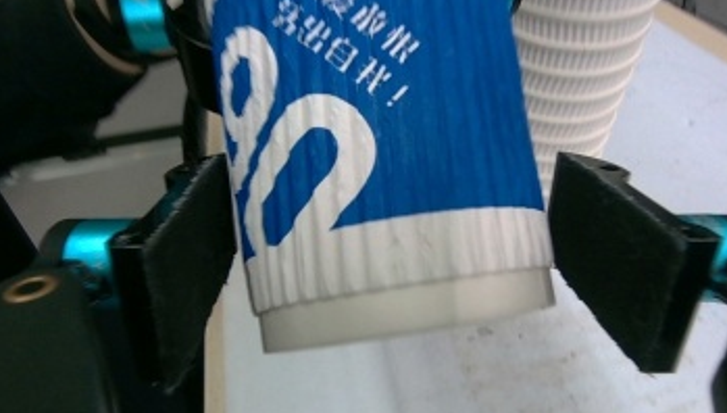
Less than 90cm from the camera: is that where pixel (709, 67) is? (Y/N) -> Y
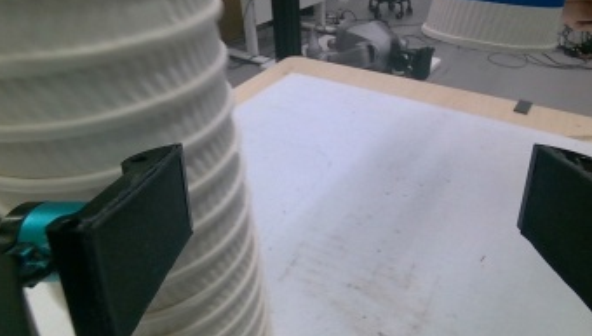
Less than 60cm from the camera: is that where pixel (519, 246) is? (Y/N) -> Y
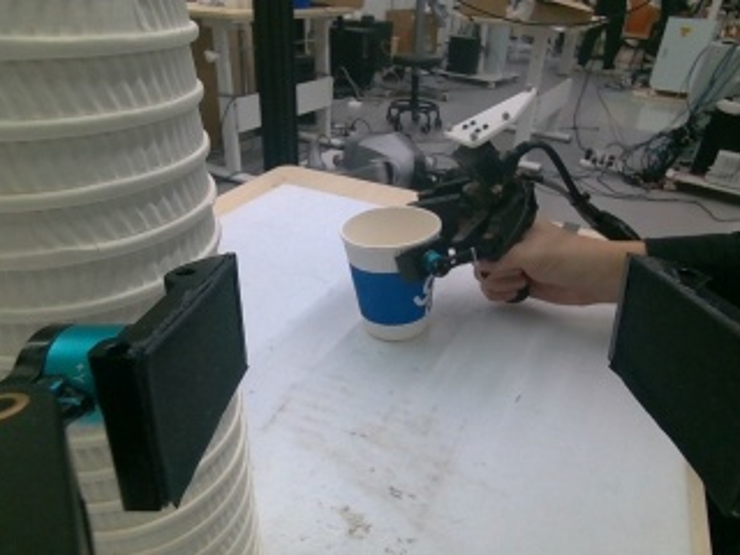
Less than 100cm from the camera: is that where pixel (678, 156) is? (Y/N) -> N
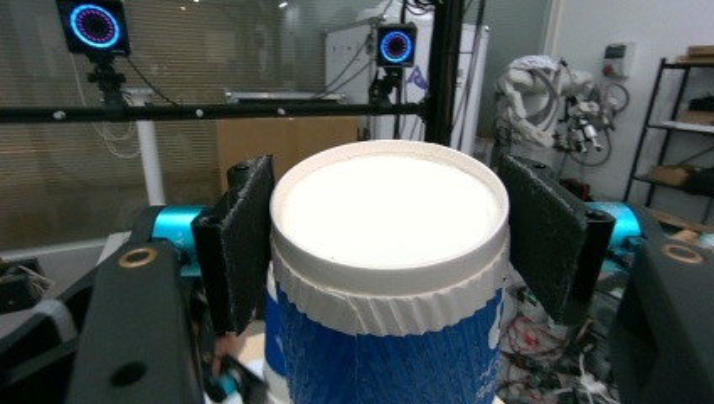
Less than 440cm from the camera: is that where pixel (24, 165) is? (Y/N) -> Y
